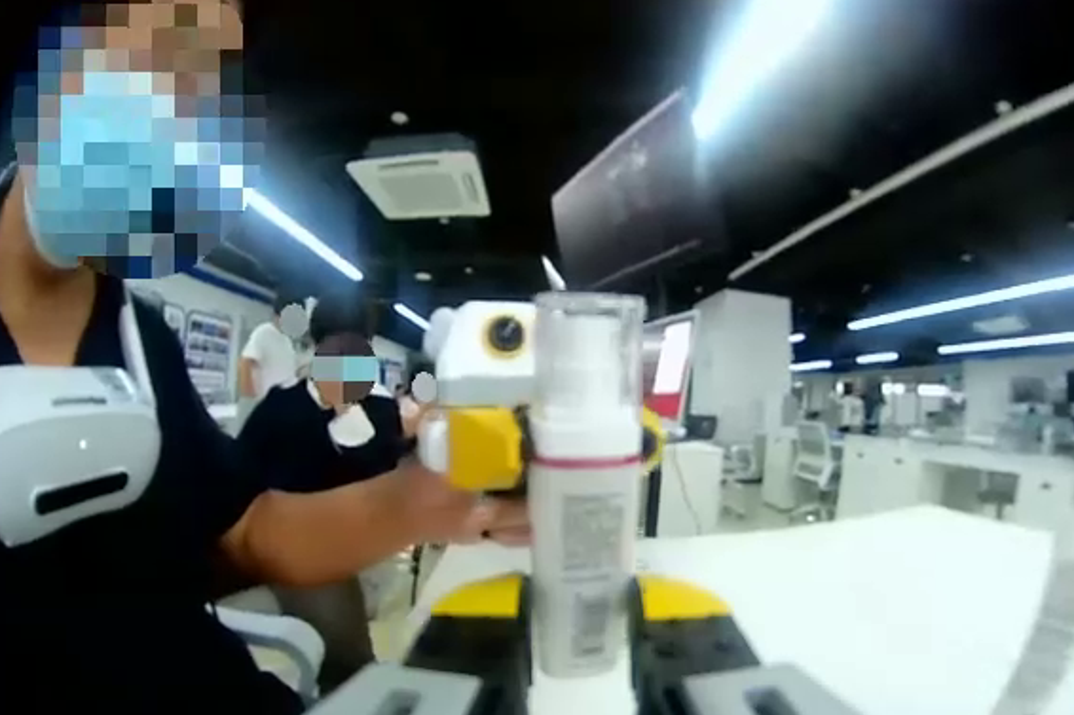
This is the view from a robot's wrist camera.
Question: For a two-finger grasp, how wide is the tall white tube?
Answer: roughly 1.1 inches

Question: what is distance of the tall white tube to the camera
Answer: Depth: 3.9 inches.

